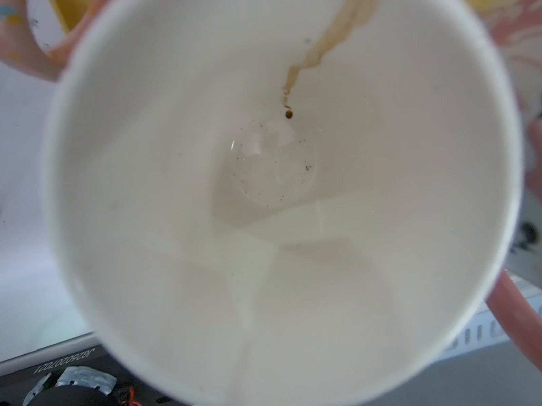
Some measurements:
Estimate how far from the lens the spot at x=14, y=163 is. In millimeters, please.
134 mm

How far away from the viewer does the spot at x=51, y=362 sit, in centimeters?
17.5 cm

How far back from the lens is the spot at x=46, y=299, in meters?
0.161 m

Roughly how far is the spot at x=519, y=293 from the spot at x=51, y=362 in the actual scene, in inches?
11.6 in

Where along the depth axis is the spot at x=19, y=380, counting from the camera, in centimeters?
17.7 cm

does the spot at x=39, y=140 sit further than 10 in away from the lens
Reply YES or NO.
NO

